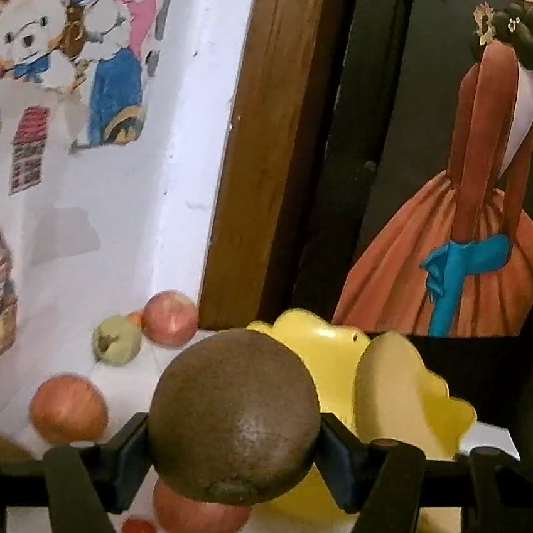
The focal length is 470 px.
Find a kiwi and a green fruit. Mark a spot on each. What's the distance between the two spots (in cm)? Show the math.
Kiwi: pixel (234, 411), depth ≈ 12.9 cm
Green fruit: pixel (115, 338), depth ≈ 48.1 cm
Difference across the image ≈ 12.3 cm
Depth difference = 48.1 - 12.9 = 35.2 cm
Total distance = sqrt(difference across the image^2 + depth difference^2) = sqrt(12.3^2 + 35.2^2) = 37.3 cm
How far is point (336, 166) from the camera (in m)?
0.727
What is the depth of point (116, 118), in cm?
40.1
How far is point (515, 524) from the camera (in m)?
0.061
